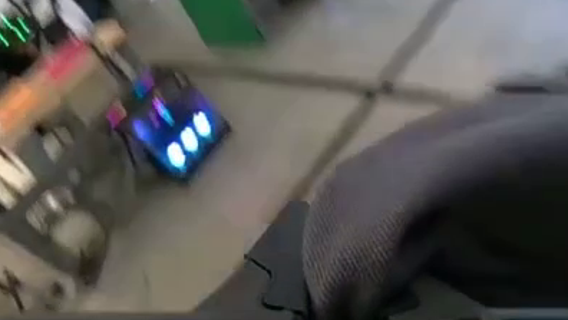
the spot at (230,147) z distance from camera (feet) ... 8.4
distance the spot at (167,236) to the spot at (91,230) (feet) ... 1.9
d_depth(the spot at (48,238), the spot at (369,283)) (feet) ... 7.6
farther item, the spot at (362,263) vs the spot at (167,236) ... spot at (167,236)
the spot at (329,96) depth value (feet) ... 7.8
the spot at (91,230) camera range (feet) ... 8.5
